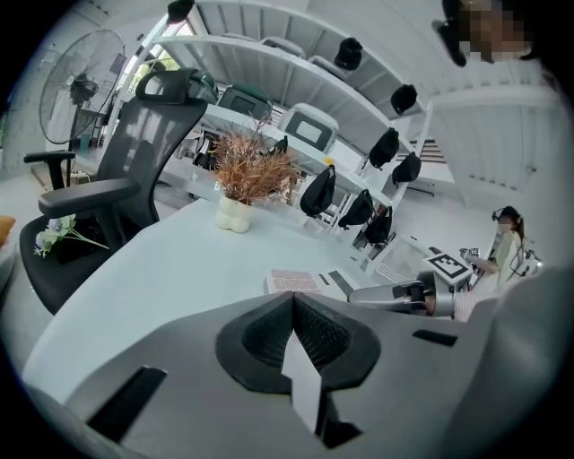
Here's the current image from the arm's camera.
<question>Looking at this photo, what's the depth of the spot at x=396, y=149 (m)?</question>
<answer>0.565 m</answer>
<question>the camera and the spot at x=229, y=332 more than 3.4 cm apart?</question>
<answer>Yes</answer>
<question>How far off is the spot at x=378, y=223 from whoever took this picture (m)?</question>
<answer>0.796 m</answer>
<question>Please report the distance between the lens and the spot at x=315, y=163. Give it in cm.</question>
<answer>71.3 cm</answer>
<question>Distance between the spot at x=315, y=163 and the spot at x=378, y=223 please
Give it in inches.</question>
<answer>22.0 in</answer>
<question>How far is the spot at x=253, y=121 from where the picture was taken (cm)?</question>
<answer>50.3 cm</answer>
